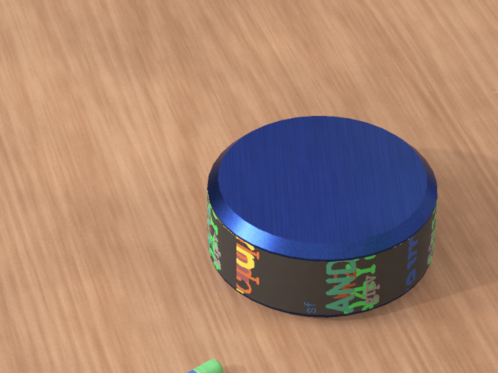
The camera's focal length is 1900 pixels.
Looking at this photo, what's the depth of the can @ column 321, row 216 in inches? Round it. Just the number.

27

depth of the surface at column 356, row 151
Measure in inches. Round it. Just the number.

28

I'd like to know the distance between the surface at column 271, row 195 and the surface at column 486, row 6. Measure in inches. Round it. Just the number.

8

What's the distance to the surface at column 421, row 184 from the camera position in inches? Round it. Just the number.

27

